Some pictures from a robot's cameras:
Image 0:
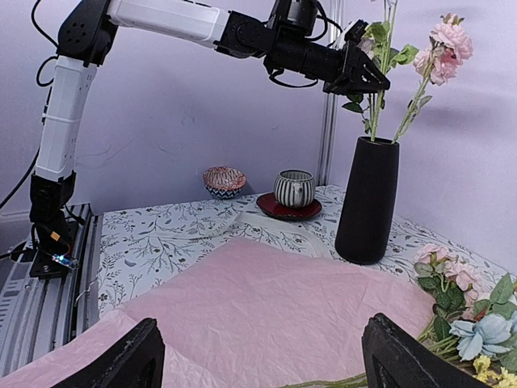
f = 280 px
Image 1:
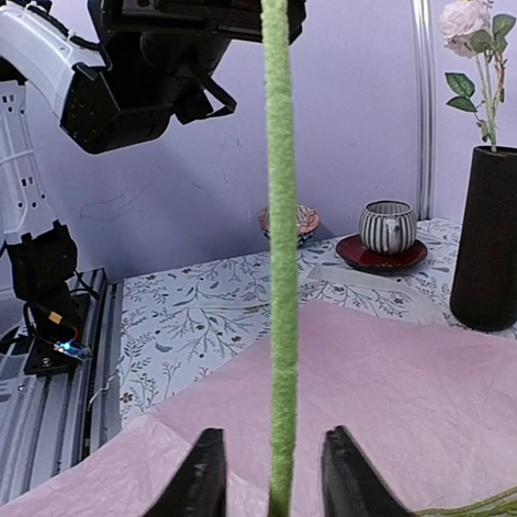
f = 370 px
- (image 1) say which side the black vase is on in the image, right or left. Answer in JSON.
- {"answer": "right"}
